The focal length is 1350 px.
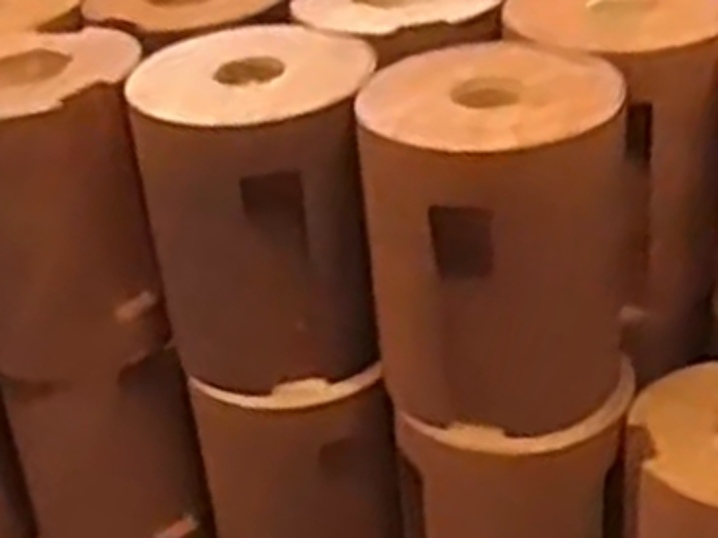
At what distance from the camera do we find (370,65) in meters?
0.428

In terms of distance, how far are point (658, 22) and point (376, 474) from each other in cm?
18.0

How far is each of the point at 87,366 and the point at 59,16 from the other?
12.7 cm

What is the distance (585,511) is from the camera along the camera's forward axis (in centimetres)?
43.5

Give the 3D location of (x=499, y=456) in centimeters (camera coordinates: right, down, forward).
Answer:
(4.5, 5.9, 42.4)

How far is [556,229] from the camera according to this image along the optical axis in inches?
15.48

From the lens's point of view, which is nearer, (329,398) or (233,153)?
(233,153)

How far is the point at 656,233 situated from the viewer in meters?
0.457

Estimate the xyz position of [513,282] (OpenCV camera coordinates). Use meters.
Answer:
(0.045, 0.004, 0.394)

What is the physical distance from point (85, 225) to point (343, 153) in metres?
0.098

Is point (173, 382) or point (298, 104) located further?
point (173, 382)

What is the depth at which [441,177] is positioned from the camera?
0.376 meters

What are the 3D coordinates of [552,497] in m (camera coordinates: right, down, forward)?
(0.062, 0.073, 0.429)

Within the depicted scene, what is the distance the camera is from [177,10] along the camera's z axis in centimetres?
49.5

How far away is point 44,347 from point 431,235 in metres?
0.158

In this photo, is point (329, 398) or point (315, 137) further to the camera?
point (329, 398)

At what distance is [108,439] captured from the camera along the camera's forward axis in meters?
0.487

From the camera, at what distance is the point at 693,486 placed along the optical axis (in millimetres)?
389

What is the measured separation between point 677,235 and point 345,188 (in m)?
0.122

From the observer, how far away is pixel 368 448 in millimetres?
464

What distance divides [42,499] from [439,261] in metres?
0.207
